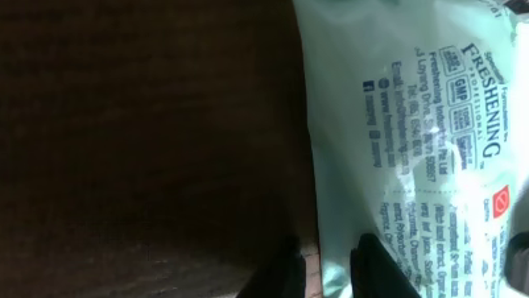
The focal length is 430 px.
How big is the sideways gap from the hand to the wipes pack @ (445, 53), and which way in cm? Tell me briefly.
2.3 cm right or so.
